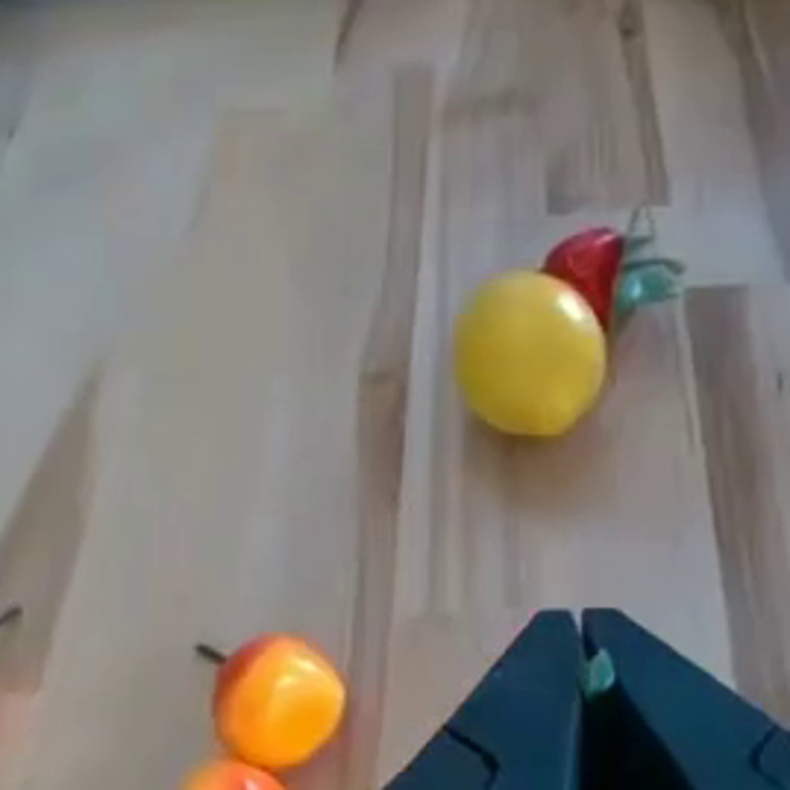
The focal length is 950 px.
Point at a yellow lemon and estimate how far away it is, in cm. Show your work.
Pixel: (530, 342)
Endpoints: (530, 271), (530, 433)
Span in pixels = 433 - 271 = 162 px
True span ≈ 4.5 cm
Depth = focal length * true span / span in pixels = 950 * 4.5 / 162 = 26.4 cm
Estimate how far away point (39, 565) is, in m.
0.27
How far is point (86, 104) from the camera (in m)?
0.40
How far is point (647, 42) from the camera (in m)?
0.39
